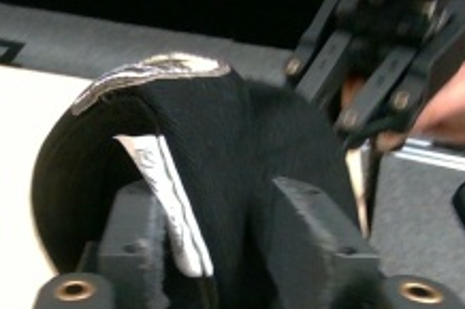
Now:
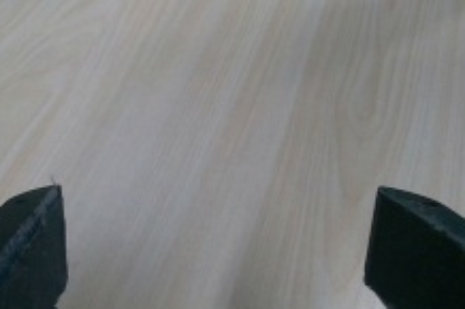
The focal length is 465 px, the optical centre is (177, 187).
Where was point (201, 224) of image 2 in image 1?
out of view
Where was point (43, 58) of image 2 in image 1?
out of view
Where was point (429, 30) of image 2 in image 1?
out of view
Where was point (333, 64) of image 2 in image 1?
out of view
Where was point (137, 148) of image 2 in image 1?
out of view
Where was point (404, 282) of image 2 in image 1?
on the gripper
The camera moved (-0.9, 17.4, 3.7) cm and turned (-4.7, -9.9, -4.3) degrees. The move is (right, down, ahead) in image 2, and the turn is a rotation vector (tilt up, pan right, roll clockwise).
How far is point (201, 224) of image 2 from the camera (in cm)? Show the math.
Match in image 1: out of view, so can't triangulate
Depth by eye ≈ 20.0 cm
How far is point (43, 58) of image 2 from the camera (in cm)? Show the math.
Match in image 1: out of view, so can't triangulate
Depth by eye ≈ 26.5 cm
